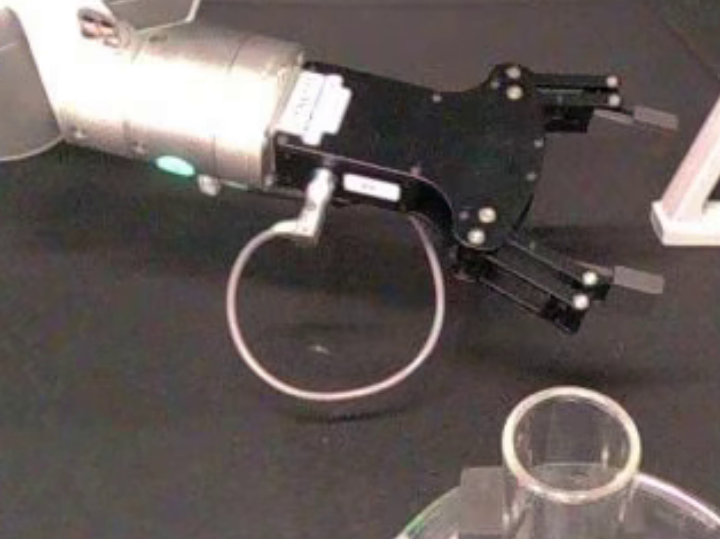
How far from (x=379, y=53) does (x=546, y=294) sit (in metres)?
0.36

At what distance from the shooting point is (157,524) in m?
0.34

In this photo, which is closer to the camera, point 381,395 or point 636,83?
point 381,395

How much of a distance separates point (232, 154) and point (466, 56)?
350 millimetres

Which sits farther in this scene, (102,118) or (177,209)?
(177,209)

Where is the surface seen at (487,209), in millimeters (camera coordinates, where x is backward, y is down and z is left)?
(-318, -21, -46)

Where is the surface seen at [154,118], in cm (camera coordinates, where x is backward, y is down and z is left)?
(-32.7, -5.4, 7.1)

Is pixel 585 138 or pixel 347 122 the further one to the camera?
pixel 585 138

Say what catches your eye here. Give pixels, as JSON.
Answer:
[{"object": "test tube", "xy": [569, 494]}]

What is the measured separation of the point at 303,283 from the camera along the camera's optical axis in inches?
17.35

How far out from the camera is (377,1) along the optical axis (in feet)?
2.29

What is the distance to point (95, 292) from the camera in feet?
1.42

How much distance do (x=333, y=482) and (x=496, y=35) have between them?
1.373ft

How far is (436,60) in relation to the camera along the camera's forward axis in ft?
2.08

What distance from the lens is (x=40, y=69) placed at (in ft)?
1.08

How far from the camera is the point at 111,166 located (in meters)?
0.51

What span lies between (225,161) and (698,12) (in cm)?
53.5

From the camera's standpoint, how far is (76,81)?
327 mm
